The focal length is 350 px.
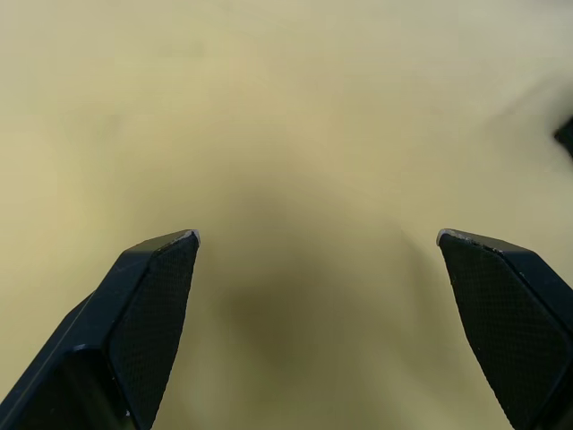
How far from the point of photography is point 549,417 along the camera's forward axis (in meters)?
0.06

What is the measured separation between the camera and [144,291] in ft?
0.22

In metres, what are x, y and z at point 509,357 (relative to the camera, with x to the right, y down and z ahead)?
(0.045, 0.029, 0.070)

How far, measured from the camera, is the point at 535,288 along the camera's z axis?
2.53 inches

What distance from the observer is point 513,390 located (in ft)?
0.23

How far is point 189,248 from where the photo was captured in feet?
0.30

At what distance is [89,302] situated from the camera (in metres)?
0.06

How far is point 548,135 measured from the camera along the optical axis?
194mm

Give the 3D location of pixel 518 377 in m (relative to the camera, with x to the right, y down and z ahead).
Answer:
(0.045, 0.032, 0.068)

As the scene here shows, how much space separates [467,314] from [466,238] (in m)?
0.02

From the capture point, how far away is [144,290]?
6.6cm

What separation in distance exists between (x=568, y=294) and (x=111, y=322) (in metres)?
0.08

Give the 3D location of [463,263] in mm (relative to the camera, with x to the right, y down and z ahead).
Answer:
(45, 13, 89)

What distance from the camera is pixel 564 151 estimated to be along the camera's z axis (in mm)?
188

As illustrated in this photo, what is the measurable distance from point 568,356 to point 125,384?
0.242 ft

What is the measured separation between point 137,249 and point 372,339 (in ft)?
0.23

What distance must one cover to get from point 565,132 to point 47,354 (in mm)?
247

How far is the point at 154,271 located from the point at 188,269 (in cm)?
2.2
